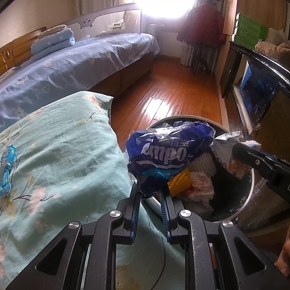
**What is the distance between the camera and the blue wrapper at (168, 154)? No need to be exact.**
approx. 10 cm

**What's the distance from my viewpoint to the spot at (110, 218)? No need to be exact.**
approx. 7 cm

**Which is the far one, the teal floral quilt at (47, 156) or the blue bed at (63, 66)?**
the blue bed

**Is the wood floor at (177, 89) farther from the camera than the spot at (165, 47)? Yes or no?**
no

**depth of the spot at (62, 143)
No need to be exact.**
approx. 18 cm

